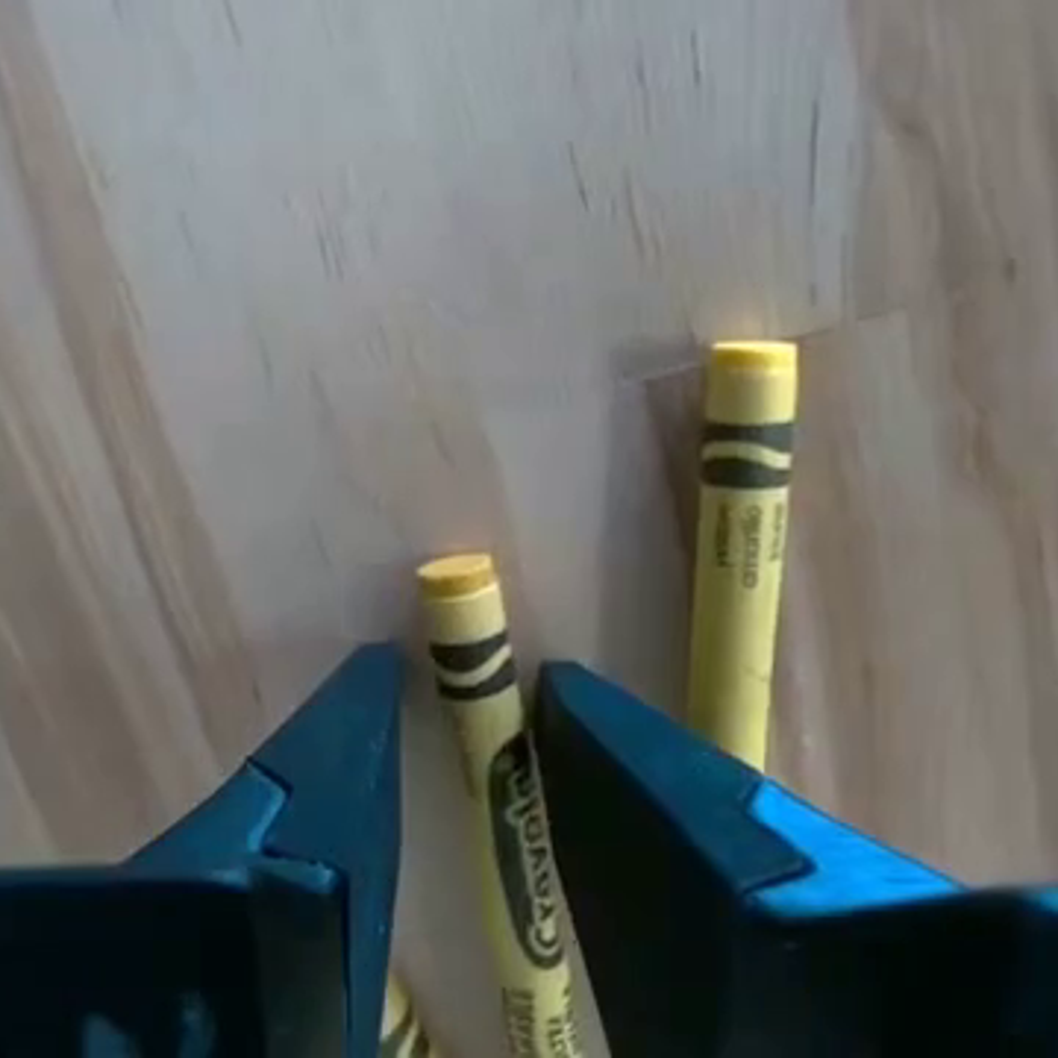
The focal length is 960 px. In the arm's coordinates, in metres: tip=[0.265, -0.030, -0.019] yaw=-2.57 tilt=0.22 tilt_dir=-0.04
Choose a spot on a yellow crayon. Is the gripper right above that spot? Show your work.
Yellow crayon: pixel (483, 753)
Going straight down, the gripper lands at: (494, 693)
Gap right in the picture ≈ 0.000 m
Gap up in the picture ≈ -0.004 m
Picture right, in the arm's axes = (cos(yaw), sin(yaw)) = (cos(-2.57), sin(-2.57)) = (-0.841, -0.541)
Picture up, in the arm's axes = (-sin(yaw), cos(yaw)) = (0.541, -0.841)
Move = gap right · picture right + gap up · picture up = 0.000 · (-0.841, -0.541) + (-0.004) · (0.541, -0.841) = (-0.002, 0.003) m
Target = tip + move = (0.265, -0.030) + (-0.002, 0.003) = (0.263, -0.027) m
Length of the move = √((-0.002)² + 0.003²) = 0.004 m
Lined up (within 0.02 m)? 0.004 < 0.02, so yes
